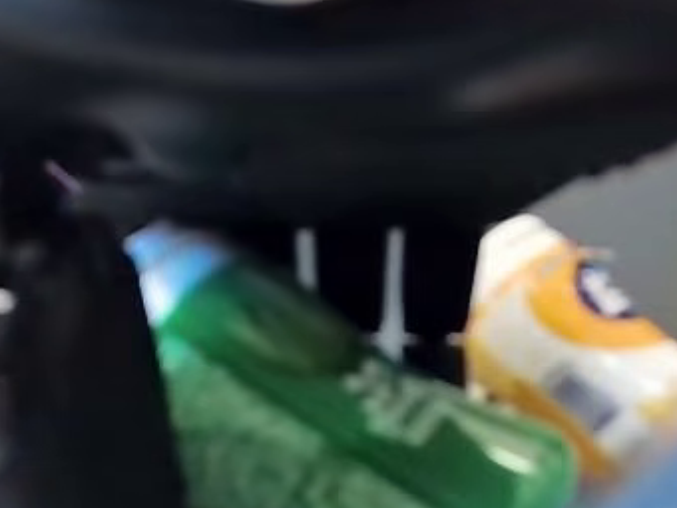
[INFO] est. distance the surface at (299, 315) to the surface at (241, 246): 2 cm
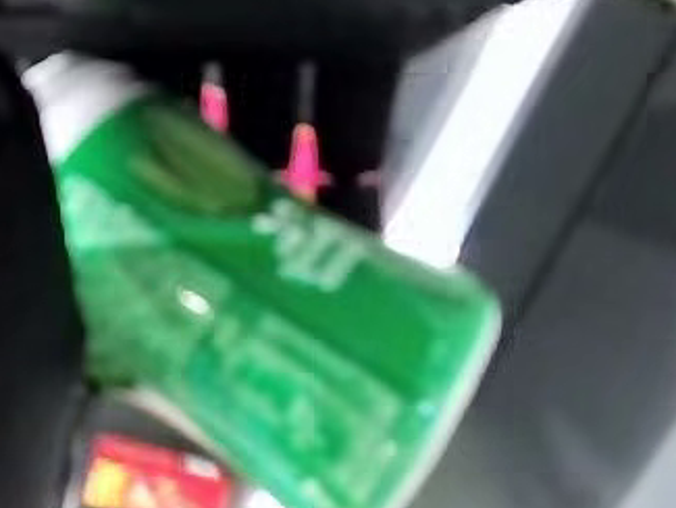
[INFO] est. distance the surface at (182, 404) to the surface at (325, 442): 2 cm
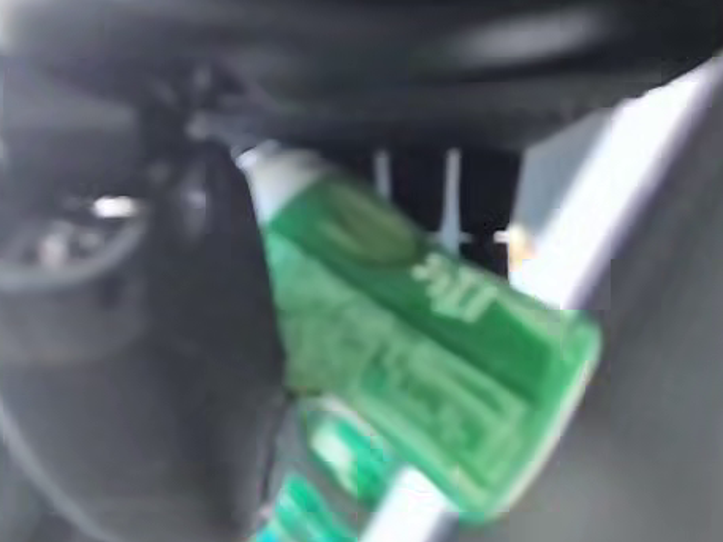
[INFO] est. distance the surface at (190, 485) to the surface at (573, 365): 6 cm
